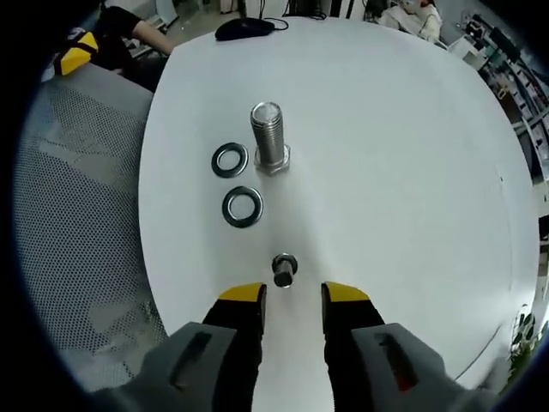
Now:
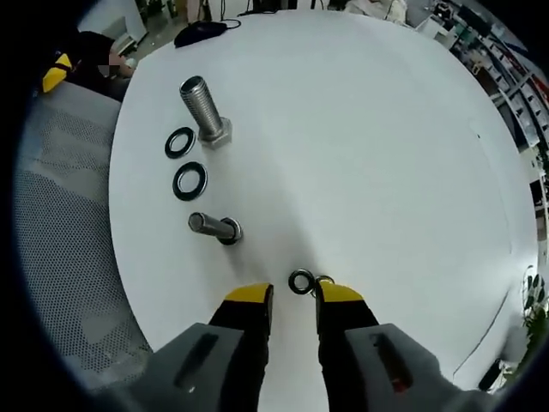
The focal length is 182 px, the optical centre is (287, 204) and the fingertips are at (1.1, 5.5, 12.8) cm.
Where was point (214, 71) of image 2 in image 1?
[258, 75]
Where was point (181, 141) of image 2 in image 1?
[232, 159]
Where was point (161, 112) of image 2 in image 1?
[198, 112]
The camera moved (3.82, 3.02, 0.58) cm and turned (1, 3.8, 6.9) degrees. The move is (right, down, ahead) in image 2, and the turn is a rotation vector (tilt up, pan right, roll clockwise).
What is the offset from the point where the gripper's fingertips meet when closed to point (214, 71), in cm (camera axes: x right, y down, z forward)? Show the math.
Same point in image 1: (258, 75)
Lens distortion: too large to triangulate
Estimated depth: about 17.7 cm
Right of the camera: about -9.8 cm
Down from the camera: about -17.6 cm
From the fingertips = (right, down, depth) - fingertips = (-9.8, -17.6, 17.7) - (1.1, 5.5, 12.8) = (-10.9, -23.1, 4.9) cm
Would closing now pinch that exact spot? no
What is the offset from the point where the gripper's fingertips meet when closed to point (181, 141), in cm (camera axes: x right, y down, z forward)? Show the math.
Same point in image 1: (232, 159)
Lens distortion: too large to triangulate
Estimated depth: about 15.0 cm
Right of the camera: about -10.6 cm
Down from the camera: about -6.3 cm
From the fingertips = (right, down, depth) - fingertips = (-10.6, -6.3, 15.0) - (1.1, 5.5, 12.8) = (-11.7, -11.8, 2.2) cm
Would closing now pinch that exact spot? no
